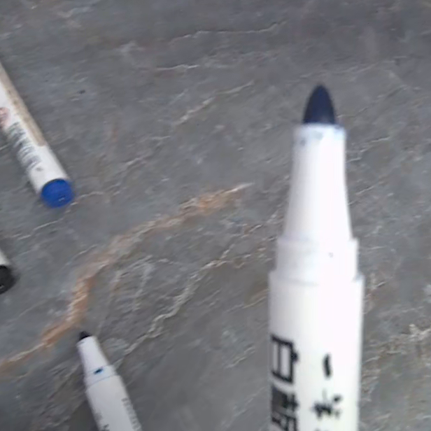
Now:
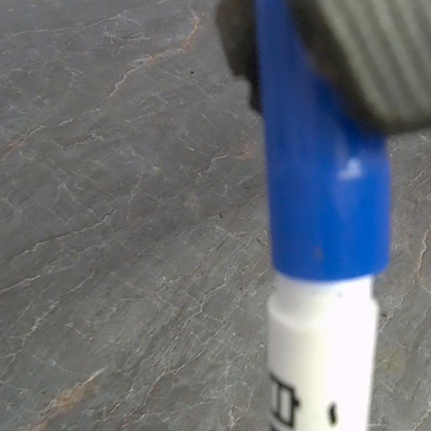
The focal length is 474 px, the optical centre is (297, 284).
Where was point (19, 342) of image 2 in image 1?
[167, 128]
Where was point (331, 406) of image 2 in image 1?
moved
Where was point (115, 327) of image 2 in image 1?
[266, 144]
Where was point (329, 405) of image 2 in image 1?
moved
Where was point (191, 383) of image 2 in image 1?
hidden
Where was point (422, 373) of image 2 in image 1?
out of view
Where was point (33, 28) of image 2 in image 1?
out of view
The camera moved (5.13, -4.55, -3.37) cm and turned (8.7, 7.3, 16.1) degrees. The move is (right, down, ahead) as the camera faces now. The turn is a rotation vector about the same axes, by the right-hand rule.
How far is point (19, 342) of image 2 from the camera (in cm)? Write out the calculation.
Same point in image 1: (167, 128)
Lens distortion: small, but non-square pixels can throw off triangulation
Estimated depth ≈ 28.1 cm
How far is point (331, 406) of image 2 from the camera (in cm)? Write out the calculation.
Same point in image 1: it moved, so can't triangulate
Estimated depth ≈ 5.6 cm
